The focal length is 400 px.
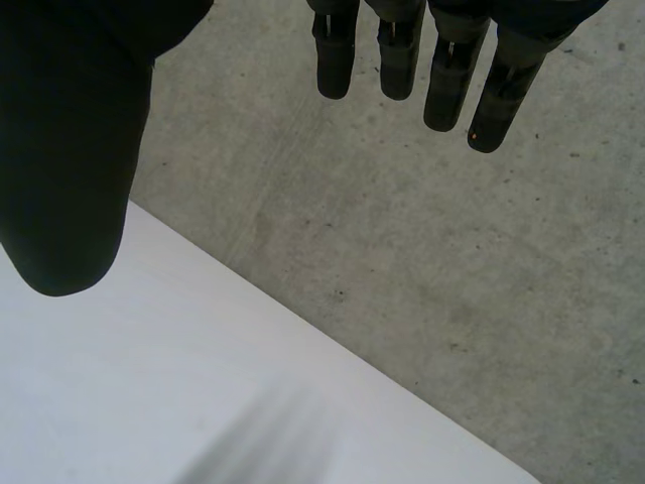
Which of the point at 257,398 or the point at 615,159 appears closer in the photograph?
the point at 257,398

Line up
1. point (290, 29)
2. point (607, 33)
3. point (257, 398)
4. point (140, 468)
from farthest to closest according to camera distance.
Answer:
point (290, 29) > point (607, 33) > point (257, 398) > point (140, 468)

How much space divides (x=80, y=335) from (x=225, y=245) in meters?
0.37

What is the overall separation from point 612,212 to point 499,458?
40.6cm

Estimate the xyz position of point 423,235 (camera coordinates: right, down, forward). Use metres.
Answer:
(0.168, -0.005, 0.639)

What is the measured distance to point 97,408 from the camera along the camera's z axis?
0.33 metres

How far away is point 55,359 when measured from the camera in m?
0.35

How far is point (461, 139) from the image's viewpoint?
2.004 ft

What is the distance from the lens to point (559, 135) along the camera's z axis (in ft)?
1.88

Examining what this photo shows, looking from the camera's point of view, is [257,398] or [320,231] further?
[320,231]

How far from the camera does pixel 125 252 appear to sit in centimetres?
59.0

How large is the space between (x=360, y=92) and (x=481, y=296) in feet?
1.25

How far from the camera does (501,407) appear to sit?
625 millimetres

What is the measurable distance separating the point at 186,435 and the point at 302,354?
257 mm

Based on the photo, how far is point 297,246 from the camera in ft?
2.30

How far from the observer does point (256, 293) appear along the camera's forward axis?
2.296 feet

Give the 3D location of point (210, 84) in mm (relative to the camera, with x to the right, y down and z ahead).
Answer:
(-200, -283, 725)

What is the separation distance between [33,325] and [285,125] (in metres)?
0.47

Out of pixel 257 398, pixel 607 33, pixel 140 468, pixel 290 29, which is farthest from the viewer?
pixel 290 29

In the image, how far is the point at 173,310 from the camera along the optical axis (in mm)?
516

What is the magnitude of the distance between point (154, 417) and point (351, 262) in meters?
0.40

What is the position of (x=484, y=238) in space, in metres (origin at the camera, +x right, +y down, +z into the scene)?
(0.255, -0.001, 0.613)

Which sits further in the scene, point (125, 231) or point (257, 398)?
point (125, 231)
